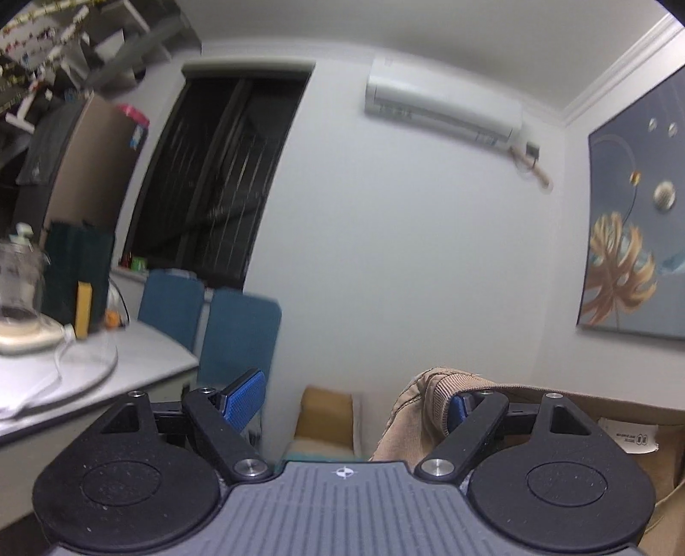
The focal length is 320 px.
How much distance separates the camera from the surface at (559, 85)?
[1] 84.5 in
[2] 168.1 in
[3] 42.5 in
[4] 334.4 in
3
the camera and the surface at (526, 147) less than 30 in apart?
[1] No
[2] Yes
1
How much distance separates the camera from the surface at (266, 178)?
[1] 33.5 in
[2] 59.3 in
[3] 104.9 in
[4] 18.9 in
2
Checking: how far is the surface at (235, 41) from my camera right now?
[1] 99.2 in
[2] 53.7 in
2
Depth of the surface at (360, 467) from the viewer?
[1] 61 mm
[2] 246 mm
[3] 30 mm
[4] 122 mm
1
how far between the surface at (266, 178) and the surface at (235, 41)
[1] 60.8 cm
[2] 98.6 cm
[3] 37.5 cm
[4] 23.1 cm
2
